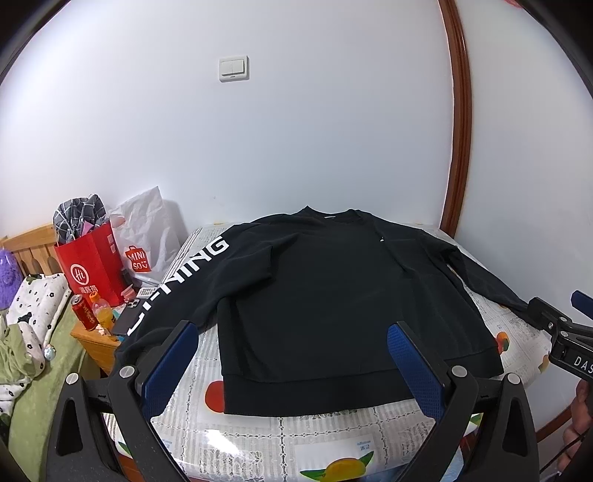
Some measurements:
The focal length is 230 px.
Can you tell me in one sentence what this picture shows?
A black long-sleeved top with white lettering on one sleeve lies spread out on a table with a printed cover, with two gripper devices in front of it and a bed and shopping bags off to the left.
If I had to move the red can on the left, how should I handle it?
Hold it gently and keep it upright.
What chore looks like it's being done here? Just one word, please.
Folding
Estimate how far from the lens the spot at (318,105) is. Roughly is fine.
Roughly 59 centimeters.
